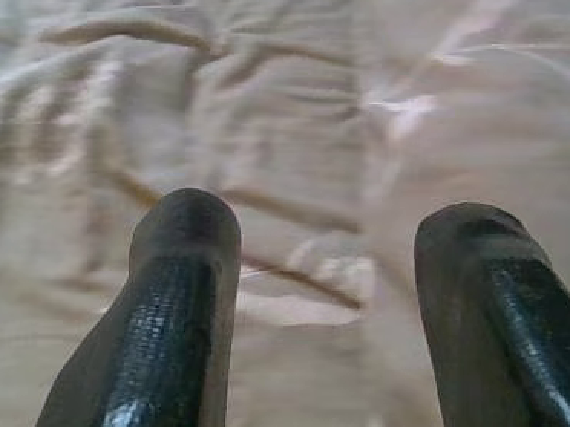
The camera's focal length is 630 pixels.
Input: Which is nearer to the camera, would you say: point (172, 306) or point (360, 5)? Tell me briefly.
Output: Point (172, 306).
Input: Which is nearer to the camera, would you say: point (60, 401) or point (373, 413)? Tell me briefly.
Output: Point (60, 401).
Input: Which is nearer to the camera, would you say: point (98, 20) or point (294, 231)? Tell me briefly.
Output: Point (294, 231).
Input: Depth of point (396, 133) from the viewer? Round it. Tell me briefly.
Output: Estimated at 13 inches.
Input: If I drew a straight line from point (60, 401) to point (98, 20), how long would it be? Round it. Tell me briefly.
Output: Approximately 18 inches.
Input: Estimate the real-world distance between point (172, 306) and point (396, 133). Round it. Tell me briefly.
Output: approx 11 inches
Input: How far from point (360, 5) is point (373, 413)? Round it. Tell me briefly.
Output: About 11 inches.
